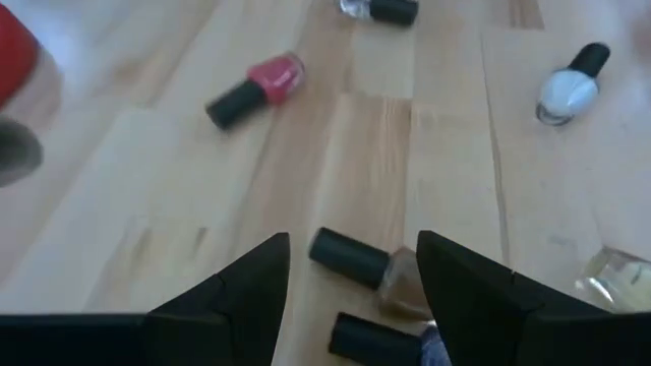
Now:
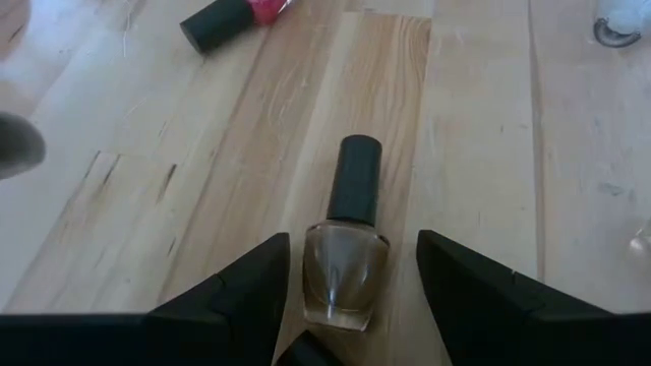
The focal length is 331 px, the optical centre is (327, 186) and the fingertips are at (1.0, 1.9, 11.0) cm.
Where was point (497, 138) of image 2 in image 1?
[469, 200]
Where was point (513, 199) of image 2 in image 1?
[485, 251]
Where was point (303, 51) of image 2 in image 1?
[309, 127]
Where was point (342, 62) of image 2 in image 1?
[341, 136]
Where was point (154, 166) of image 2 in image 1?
[187, 229]
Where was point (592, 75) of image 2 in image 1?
[538, 147]
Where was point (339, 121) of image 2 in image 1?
[341, 187]
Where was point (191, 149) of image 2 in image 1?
[219, 214]
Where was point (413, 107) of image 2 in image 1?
[401, 173]
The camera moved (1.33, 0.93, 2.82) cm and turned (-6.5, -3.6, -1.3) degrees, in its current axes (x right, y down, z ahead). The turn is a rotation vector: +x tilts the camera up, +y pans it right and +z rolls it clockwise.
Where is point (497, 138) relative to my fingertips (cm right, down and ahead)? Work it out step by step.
Match in image 1: (469, 200)
Lens distortion: small
Corrected for the turn = (469, 200) rotated by (6.5, 3.6, 1.3) degrees = (495, 166)
Disparity in y = 166 - 138 = 28 px
Pixels from centre = 166 - 186 = -20 px
Depth = (focal length × move down - pixels from centre × move ahead) / disparity = (331 × 0.93 - (-20) × 2.82) / 28 = (307.83 - (-56.4)) / 28 = 364.23 / 28 = 13.0 cm
Right of the camera = (x - centre x) × depth / focal length = (497 - 327) × 13.0 / 331 = 6.7 cm
Down from the camera = (y - centre y) × depth / focal length = (138 - 186) × 13.0 / 331 = -1.9 cm
Offset = (right, down, depth) - fingertips = (6.7, -1.9, 13.0) - (1.0, 1.9, 11.0) = (5.7, -3.8, 2.0) cm
Between the fingers? no
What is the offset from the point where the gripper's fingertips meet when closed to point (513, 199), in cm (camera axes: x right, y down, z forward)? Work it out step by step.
Match in image 1: (485, 251)
Lens distortion: small
Corrected for the turn = (485, 251) rotated by (6.5, 3.6, 1.3) degrees = (507, 218)
Disparity in y = 218 - 199 = 19 px
Pixels from centre = 218 - 186 = 32 px
Depth = (focal length × move down - pixels from centre × move ahead) / disparity = (331 × 0.93 - 32 × 2.82) / 19 = (307.83 - 90.24) / 19 = 217.59 / 19 = 11.5 cm
Right of the camera = (x - centre x) × depth / focal length = (513 - 327) × 11.5 / 331 = 6.5 cm
Down from the camera = (y - centre y) × depth / focal length = (199 - 186) × 11.5 / 331 = 0.5 cm
Offset = (right, down, depth) - fingertips = (6.5, 0.5, 11.5) - (1.0, 1.9, 11.0) = (5.5, -1.4, 0.5) cm
Between the fingers? no
